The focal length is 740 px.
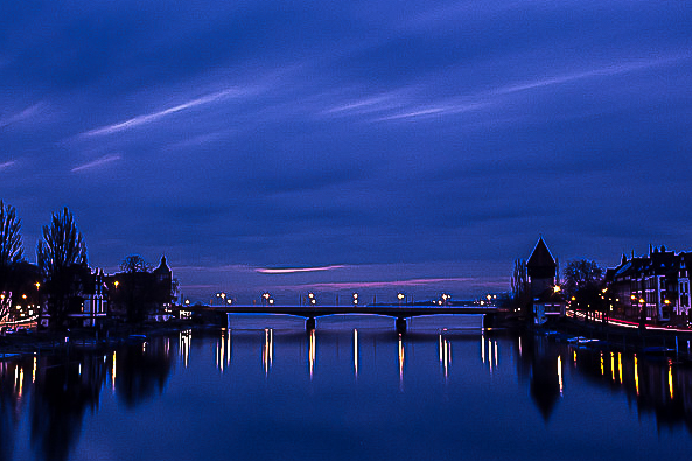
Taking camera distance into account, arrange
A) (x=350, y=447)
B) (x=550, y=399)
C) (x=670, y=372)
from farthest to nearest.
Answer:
(x=670, y=372), (x=550, y=399), (x=350, y=447)

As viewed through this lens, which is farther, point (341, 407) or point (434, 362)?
point (434, 362)

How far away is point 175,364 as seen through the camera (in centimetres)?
6826

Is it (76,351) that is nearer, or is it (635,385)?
(635,385)

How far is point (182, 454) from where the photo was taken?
28628 millimetres

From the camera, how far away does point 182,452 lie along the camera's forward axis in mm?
29049

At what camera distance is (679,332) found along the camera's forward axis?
7943 centimetres

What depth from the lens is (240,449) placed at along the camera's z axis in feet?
97.1

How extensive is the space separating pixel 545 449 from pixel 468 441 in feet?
10.6

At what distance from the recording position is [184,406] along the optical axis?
4186cm

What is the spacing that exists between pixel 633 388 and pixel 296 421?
25.4 m

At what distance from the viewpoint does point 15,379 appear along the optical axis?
4957cm

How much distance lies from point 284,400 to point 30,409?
14.2 meters

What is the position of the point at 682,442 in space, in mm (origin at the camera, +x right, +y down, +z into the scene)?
(13963, 8822, 31293)

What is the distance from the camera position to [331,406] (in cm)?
4206

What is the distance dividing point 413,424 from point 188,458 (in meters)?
12.2

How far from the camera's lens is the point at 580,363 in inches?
2719

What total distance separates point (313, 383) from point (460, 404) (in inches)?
578

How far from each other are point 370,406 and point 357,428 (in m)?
7.50

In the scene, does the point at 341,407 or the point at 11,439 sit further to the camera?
the point at 341,407

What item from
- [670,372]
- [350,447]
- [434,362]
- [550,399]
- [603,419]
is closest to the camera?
[350,447]

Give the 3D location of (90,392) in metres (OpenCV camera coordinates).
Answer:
(-15.82, 10.03, 45.70)

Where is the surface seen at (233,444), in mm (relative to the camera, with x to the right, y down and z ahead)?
(-4653, 8840, 30794)
